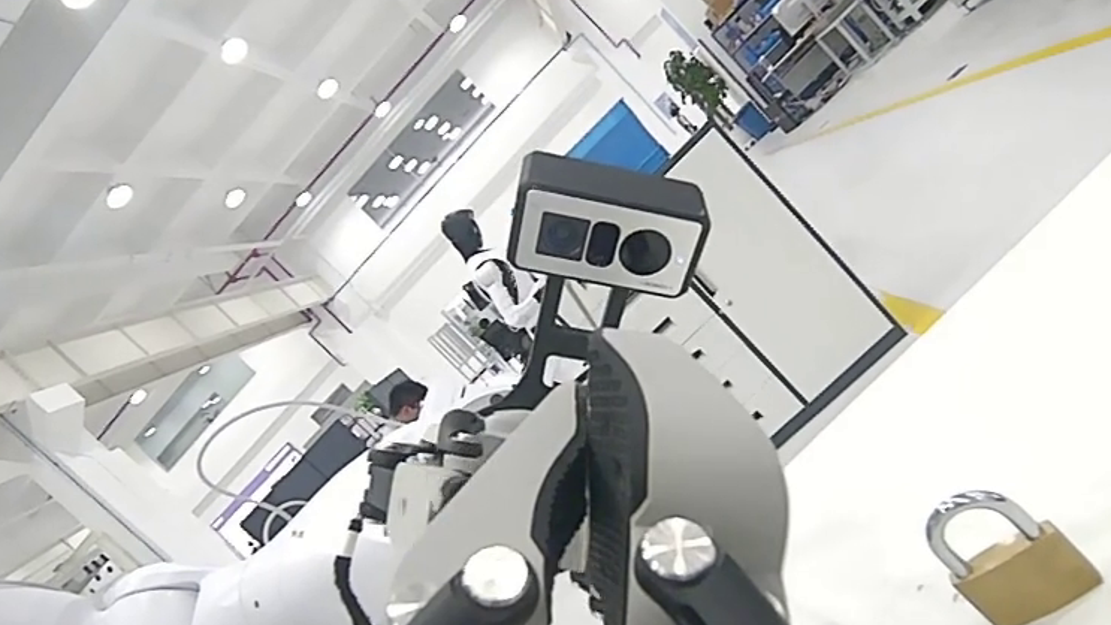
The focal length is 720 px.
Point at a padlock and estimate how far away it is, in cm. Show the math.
Pixel: (1014, 571)
Opposite edges: (964, 599), (1042, 522)
Span in the image = √((1042 - 964)² + (599 - 522)²) = 110 px
Actual span ≈ 4.2 cm
Distance = focal length · actual span / span in the image = 720 · 4.2 / 110 = 27.5 cm
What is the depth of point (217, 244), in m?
5.875
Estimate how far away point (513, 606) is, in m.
0.083
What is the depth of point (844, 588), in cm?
38.6
